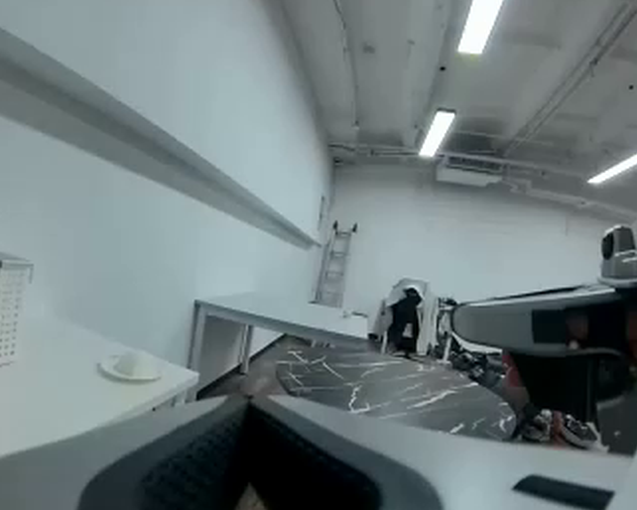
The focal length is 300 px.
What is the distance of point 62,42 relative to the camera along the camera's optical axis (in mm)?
482

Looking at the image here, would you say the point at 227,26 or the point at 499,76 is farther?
the point at 499,76

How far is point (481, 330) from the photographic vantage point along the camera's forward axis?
0.178 m

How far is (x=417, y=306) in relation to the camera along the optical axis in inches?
128.65

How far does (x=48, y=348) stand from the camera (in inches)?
19.67

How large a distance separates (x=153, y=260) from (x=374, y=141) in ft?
14.461

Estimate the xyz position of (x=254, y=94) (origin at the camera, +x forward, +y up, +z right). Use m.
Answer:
(1.750, 1.036, -0.372)

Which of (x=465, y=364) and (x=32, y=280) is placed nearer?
(x=32, y=280)

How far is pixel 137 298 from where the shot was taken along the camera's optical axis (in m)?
1.158

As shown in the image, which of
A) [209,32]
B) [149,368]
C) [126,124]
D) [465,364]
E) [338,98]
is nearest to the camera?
[149,368]

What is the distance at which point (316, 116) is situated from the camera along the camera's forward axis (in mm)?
3657

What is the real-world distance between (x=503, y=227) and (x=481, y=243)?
1.638 feet

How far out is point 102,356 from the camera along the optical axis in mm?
567

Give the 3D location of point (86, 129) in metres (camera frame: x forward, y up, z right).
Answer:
(0.766, 0.435, -0.759)

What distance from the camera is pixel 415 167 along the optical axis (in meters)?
5.396

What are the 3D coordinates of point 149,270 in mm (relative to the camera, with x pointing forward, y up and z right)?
(1224, -75, -768)

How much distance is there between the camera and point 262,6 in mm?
1666

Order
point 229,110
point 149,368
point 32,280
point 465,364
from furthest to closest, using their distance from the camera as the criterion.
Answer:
point 465,364 > point 229,110 > point 32,280 > point 149,368

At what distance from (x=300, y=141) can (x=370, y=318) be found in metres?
3.367

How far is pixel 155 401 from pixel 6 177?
73.3 centimetres

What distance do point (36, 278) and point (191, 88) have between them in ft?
3.178

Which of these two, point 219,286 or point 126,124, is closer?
point 126,124

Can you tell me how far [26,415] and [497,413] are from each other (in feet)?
3.846
